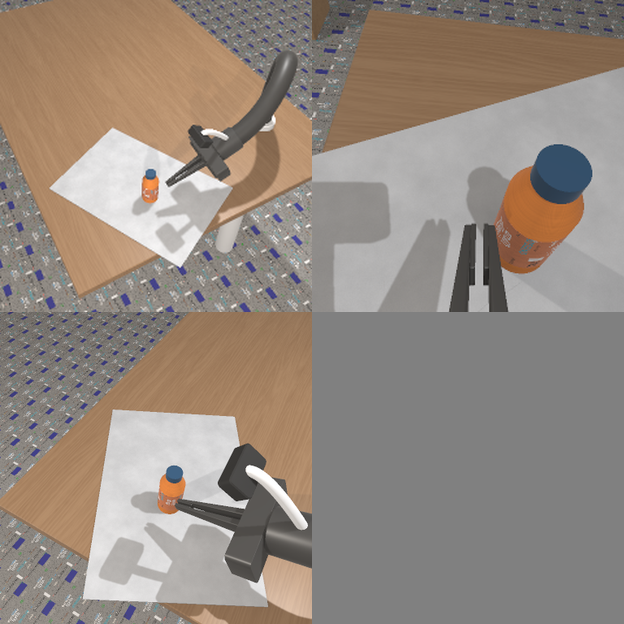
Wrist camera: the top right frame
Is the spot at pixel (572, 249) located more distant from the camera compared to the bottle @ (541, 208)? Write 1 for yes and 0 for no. 1
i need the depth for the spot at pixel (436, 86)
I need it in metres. The distance from the camera to the spot at pixel (436, 86) is 0.359 m.
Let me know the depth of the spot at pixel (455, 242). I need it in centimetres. The estimated depth of the spot at pixel (455, 242) from the camera is 25.5 cm.
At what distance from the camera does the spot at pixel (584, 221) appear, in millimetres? In this image, the depth of the spot at pixel (584, 221) is roughly 275 mm.
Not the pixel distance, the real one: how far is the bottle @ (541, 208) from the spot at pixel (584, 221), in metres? The estimated distance from the spot at pixel (584, 221) to the bottle @ (541, 208) is 0.120 m.
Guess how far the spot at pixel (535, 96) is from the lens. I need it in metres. Seen from the camera, the spot at pixel (535, 96) lies at a depth of 0.360 m.
